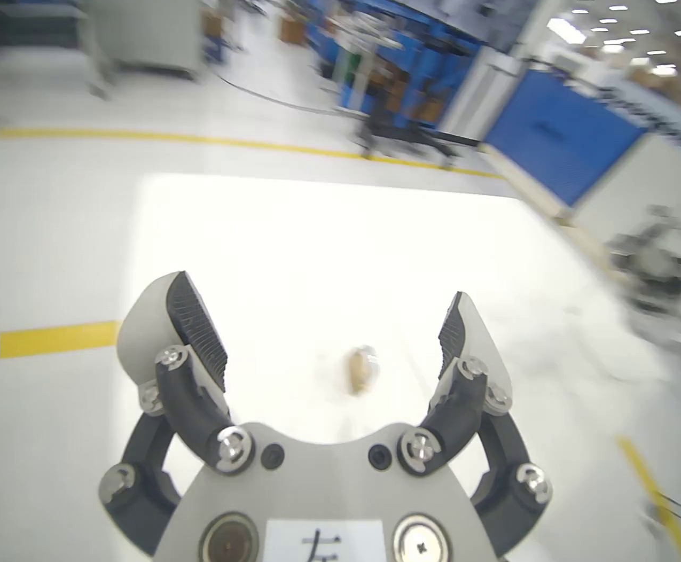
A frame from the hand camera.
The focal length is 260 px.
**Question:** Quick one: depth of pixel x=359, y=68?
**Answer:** 255.4 centimetres.

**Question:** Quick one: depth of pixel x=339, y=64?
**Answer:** 318.1 centimetres.

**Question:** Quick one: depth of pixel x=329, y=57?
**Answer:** 323.1 centimetres.

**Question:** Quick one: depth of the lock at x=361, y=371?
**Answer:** 28.0 centimetres.

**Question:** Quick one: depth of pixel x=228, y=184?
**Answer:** 43.4 centimetres.

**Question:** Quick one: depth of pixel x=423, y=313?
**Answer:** 39.4 centimetres.

